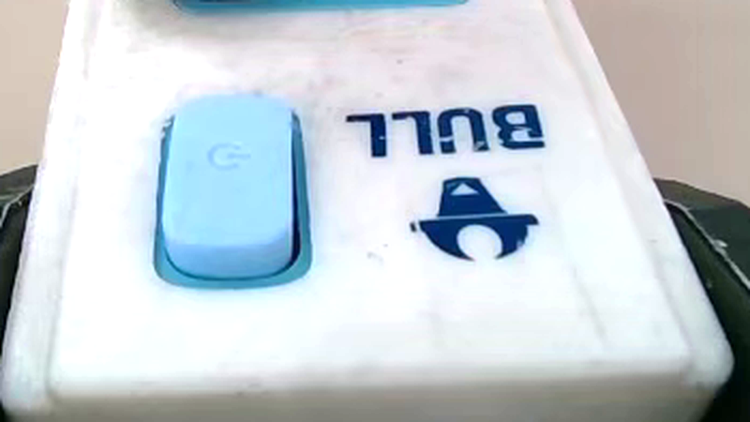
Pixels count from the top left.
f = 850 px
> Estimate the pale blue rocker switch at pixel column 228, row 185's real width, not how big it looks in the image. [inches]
0.4 inches.
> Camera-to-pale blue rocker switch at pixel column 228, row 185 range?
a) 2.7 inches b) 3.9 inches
a
